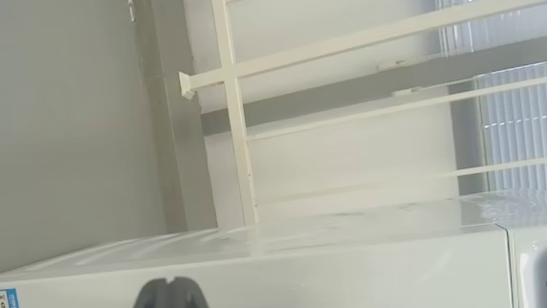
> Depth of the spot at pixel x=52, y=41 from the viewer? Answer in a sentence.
Relative to the camera, the spot at pixel x=52, y=41 sits at a depth of 0.82 m.
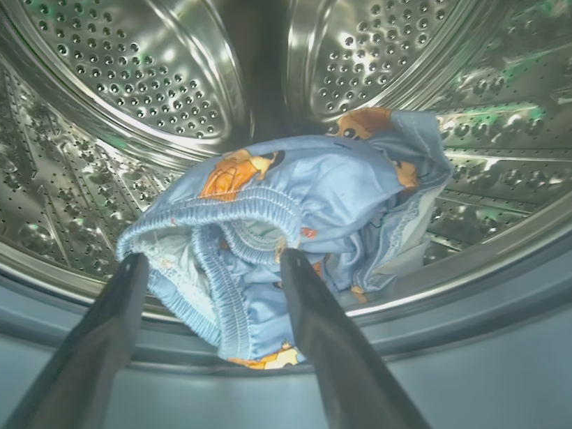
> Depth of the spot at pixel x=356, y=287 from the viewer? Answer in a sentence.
Relative to the camera, the spot at pixel x=356, y=287 sits at a depth of 0.18 m.
